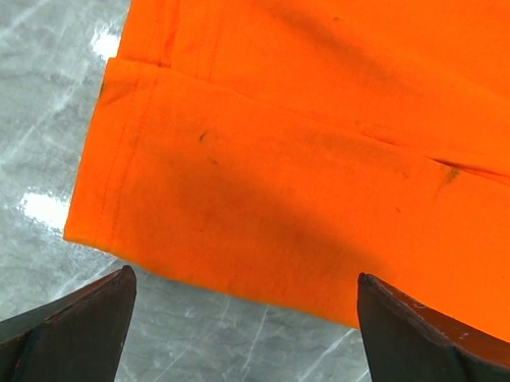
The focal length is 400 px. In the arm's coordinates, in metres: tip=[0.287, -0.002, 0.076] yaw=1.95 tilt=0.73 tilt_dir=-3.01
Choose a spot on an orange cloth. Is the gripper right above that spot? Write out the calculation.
Orange cloth: at (292, 142)
Where the gripper would land: (224, 246)
Offset right in the image ≈ 0.034 m
Offset up in the image ≈ 0.054 m
Image right, in the arm's axes = (cos(yaw), sin(yaw)) = (cos(1.95), sin(1.95)) = (-0.370, 0.929)
Image up, in the arm's axes = (-sin(yaw), cos(yaw)) = (-0.929, -0.370)
Move = offset right * image right + offset up * image up = 0.034 * (-0.370, 0.929) + 0.054 * (-0.929, -0.370) = (-0.063, 0.012) m
Goal = tip + move = (0.287, -0.002) + (-0.063, 0.012) = (0.224, 0.010) m
Distance to move = sqrt((-0.063)^2 + 0.012^2) = 0.064 m
Lined up (within 0.02 m)? 0.064 >= 0.02, so no
